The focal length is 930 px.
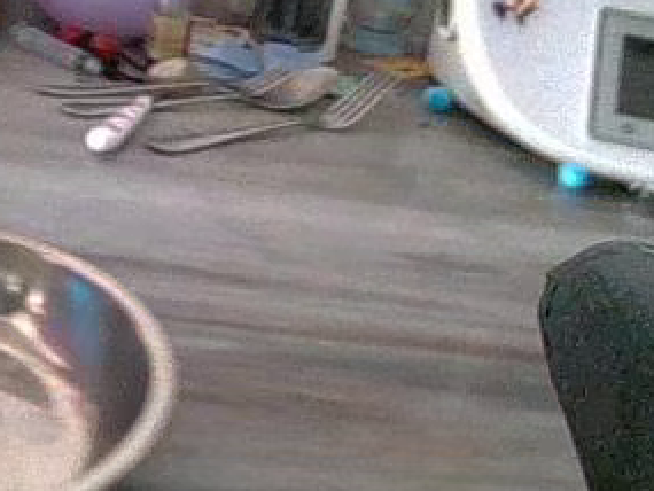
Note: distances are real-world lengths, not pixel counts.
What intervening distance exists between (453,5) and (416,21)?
0.197m

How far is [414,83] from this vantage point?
2.315ft

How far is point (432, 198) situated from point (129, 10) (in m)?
0.245

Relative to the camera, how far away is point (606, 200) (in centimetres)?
54.9

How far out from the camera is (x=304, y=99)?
1.899 feet

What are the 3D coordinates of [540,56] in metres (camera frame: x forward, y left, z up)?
(0.546, -0.118, 0.107)

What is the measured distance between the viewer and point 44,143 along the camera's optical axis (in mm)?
432

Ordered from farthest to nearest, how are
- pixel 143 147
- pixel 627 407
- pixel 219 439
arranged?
pixel 143 147, pixel 219 439, pixel 627 407

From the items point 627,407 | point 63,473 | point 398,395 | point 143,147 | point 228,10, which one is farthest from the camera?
point 228,10

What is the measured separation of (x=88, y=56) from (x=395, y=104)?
0.214m

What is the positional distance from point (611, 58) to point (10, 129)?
338 mm

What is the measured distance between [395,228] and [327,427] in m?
0.175

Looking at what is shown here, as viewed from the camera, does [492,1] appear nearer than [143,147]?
No

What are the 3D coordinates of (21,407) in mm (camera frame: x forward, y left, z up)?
(232, 80, -42)

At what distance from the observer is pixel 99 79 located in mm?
546

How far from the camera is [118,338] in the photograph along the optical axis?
247 millimetres

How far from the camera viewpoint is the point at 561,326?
10.5 centimetres

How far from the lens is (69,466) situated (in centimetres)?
21.5

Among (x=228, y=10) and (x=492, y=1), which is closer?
(x=492, y=1)

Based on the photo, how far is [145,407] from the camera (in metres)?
0.213

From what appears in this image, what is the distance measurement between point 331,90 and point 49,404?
415 millimetres

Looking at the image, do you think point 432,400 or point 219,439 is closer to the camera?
point 219,439

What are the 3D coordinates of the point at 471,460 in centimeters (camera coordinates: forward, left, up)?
(28.0, -4.1, -6.2)
